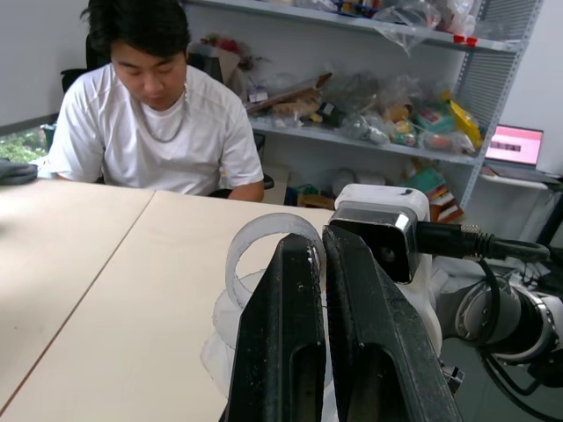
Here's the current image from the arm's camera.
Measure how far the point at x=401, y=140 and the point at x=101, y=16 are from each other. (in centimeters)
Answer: 122.6
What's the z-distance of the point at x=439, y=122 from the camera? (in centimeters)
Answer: 148.8
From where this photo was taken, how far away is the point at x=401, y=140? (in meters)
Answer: 1.513
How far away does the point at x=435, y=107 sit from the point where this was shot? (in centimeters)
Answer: 153.9
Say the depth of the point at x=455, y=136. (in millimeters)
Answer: 1458
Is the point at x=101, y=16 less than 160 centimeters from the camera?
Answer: yes
